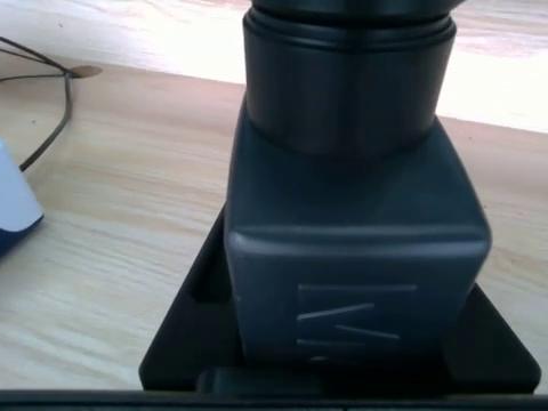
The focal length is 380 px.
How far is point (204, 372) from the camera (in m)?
0.066
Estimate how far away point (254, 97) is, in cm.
6.5
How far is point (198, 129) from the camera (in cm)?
37.7
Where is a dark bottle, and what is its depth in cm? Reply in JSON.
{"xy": [356, 232], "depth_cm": 5.4}
